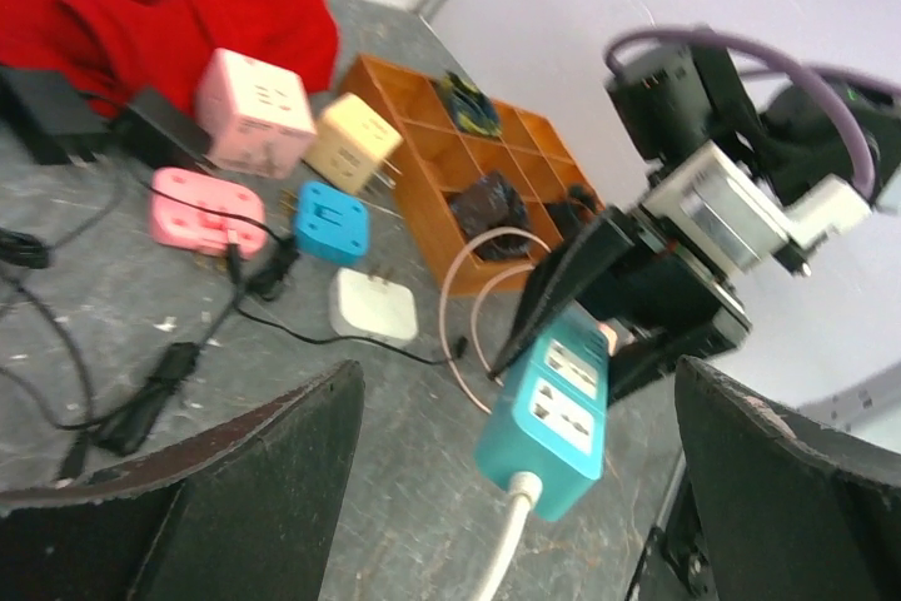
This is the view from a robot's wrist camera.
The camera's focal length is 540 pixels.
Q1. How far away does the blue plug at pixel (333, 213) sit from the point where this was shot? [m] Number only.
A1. 0.427

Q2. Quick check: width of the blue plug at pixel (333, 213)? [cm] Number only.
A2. 5.5

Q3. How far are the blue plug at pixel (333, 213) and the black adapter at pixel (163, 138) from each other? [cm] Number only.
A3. 12.2

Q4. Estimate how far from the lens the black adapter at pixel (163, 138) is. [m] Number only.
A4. 0.338

